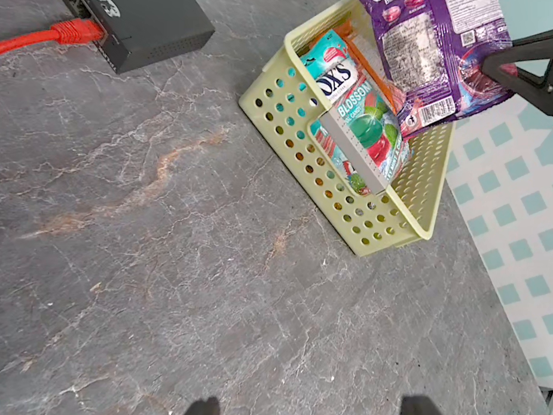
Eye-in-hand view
Ranking the surface at (42, 95) and the surface at (416, 293) by depth, the farther comes out as the surface at (416, 293).
In this image, the depth of the surface at (299, 318) is roughly thirteen inches.
From where the picture was taken, the surface at (231, 159) is about fourteen inches away.
Looking at the surface at (7, 307) and the surface at (357, 0), the camera sits closer to the surface at (7, 307).
The 3D distance between the surface at (357, 0) and the surface at (42, 95) comes to fifteen inches.
